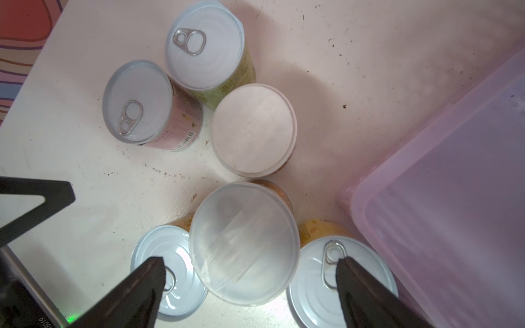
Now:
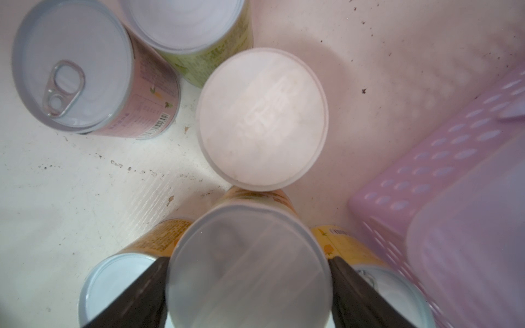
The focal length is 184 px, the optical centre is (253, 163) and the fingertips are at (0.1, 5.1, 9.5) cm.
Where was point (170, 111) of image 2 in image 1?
[195, 130]
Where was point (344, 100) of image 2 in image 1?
[328, 114]
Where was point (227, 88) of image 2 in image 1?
[229, 110]
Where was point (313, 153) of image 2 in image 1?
[287, 149]
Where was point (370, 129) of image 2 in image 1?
[352, 136]
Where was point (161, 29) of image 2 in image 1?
[191, 76]
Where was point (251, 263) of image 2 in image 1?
[242, 218]
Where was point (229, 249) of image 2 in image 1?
[228, 209]
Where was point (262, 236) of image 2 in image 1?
[250, 201]
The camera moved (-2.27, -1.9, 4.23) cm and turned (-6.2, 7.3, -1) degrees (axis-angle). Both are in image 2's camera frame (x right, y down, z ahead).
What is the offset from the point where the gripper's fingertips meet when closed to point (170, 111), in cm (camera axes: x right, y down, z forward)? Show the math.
Same point in image 1: (195, 130)
Lens distortion: small
With the camera's turn undone = (195, 130) rotated by (6.2, -7.3, 1) degrees = (167, 105)
Shift in y = 105 - 111 = -6 px, too small to triangulate
Estimated depth ≈ 16.0 cm
Right of the camera ≈ -7.2 cm
Down from the camera ≈ -4.2 cm
Offset = (right, down, depth) - fingertips = (-7.2, -4.2, 16.0) - (0.1, 5.1, 9.5) = (-7.3, -9.3, 6.5) cm
Is that point where the fingertips would close? no
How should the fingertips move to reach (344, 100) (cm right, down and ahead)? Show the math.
Same point in image 1: (328, 114)
Lens distortion: small
With the camera's turn undone = (328, 114) rotated by (6.2, -7.3, 1) degrees = (305, 96)
Shift in x = 305 - 344 = -39 px
Pixels from centre = 305 - 253 = 52 px
Depth = (focal length · move right - pixels from centre · move ahead) / shift = (184 · (-2.27) - 52 · 4.23) / (-39) = (-417.68 - 219.96) / (-39) = -637.64 / (-39) = 16.3 cm
Right of the camera ≈ 8.1 cm
Down from the camera ≈ -5.3 cm
Offset = (right, down, depth) - fingertips = (8.1, -5.3, 16.3) - (0.1, 5.1, 9.5) = (8.0, -10.4, 6.8) cm
Is that point where the fingertips would close? no
